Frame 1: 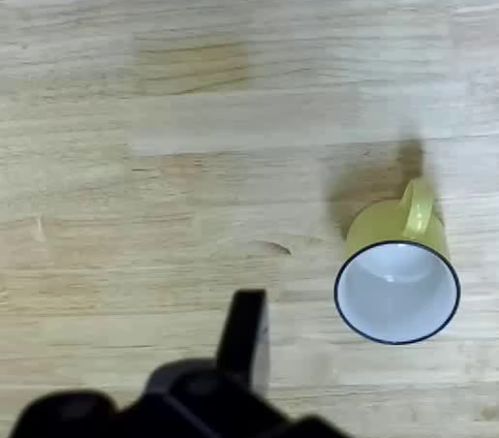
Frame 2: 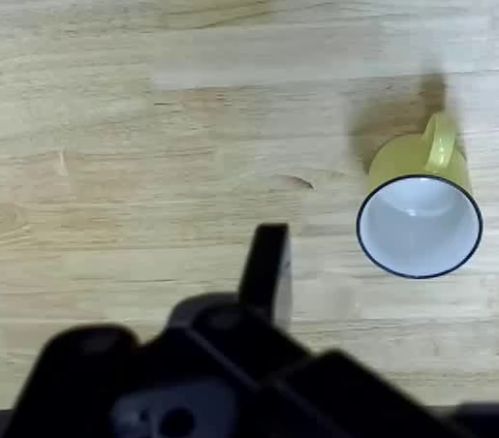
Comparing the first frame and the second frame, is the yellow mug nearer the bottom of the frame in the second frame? no
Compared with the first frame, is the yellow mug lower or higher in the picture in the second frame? higher
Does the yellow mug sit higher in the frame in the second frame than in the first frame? yes
